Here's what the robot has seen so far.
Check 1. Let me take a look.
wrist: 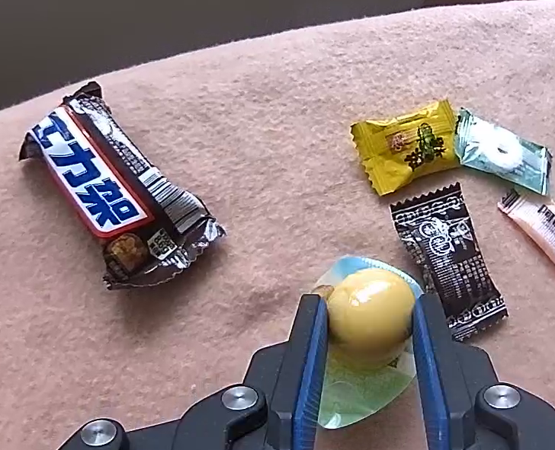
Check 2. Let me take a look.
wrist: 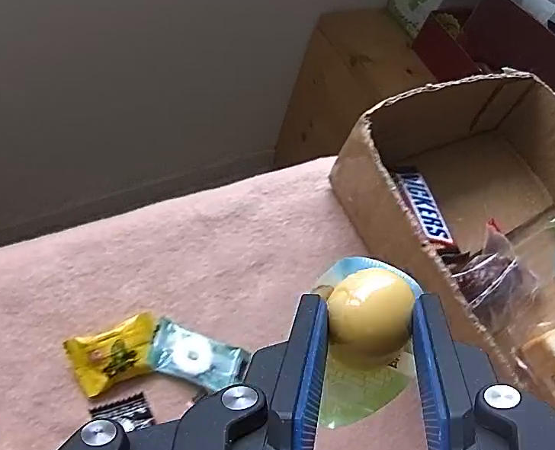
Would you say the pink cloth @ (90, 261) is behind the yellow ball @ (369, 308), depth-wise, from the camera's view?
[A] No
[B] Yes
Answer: B
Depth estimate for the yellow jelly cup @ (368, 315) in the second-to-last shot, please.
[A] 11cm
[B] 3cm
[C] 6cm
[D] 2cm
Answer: A
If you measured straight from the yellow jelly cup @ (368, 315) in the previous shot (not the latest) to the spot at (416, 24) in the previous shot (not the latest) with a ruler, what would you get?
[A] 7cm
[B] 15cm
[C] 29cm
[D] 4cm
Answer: B
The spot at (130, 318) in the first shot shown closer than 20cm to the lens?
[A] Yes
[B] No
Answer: A
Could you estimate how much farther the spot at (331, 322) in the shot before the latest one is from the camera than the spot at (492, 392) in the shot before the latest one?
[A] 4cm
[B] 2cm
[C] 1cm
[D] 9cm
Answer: A
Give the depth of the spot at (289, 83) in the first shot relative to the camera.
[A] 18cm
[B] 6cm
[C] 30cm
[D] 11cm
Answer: A
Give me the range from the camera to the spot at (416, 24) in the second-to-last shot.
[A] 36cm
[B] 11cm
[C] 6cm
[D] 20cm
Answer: D
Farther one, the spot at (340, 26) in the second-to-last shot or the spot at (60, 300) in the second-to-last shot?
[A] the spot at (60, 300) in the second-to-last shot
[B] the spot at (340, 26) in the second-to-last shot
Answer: B
